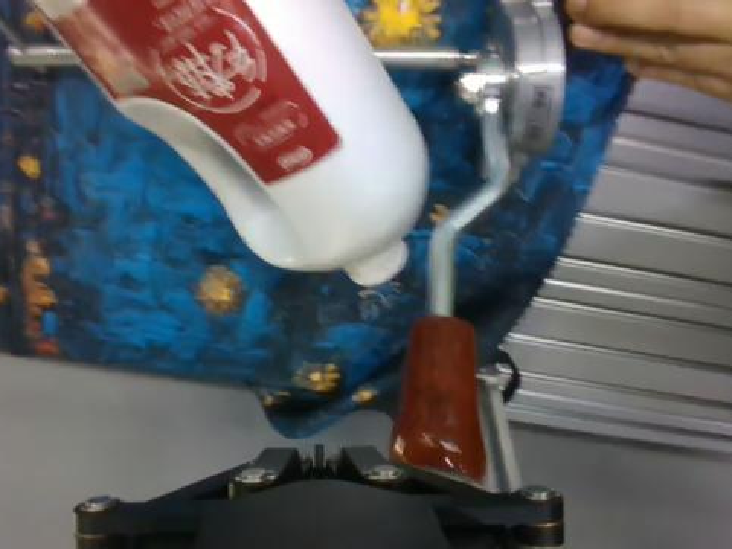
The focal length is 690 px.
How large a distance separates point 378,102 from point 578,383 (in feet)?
1.183

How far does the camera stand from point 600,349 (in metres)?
0.576

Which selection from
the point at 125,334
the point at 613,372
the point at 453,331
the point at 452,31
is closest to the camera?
the point at 453,331

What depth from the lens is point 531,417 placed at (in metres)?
0.619

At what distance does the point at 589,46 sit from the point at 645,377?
31.7 cm

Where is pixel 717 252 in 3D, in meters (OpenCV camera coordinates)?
(0.254, -0.016, 0.515)

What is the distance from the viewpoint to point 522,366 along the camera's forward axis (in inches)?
23.02

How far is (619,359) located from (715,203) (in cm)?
15.3

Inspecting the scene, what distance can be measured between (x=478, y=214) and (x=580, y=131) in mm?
147

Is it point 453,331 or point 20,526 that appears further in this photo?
point 20,526

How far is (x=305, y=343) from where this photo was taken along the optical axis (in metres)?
0.562

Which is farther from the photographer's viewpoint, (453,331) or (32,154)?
(32,154)

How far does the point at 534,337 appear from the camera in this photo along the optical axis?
0.565m

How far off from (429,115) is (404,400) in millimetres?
207

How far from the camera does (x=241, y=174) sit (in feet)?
1.321

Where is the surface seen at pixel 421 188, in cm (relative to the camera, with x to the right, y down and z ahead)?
(3.0, -4.7, 37.6)

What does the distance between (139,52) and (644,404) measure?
51.1cm

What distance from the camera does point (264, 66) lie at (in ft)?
0.972

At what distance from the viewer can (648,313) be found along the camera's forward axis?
0.549 m

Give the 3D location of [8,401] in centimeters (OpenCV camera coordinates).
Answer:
(-36.4, 13.0, 69.1)

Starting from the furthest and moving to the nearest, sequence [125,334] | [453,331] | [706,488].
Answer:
1. [706,488]
2. [125,334]
3. [453,331]

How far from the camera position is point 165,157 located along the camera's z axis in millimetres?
452

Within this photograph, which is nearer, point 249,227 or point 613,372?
point 249,227
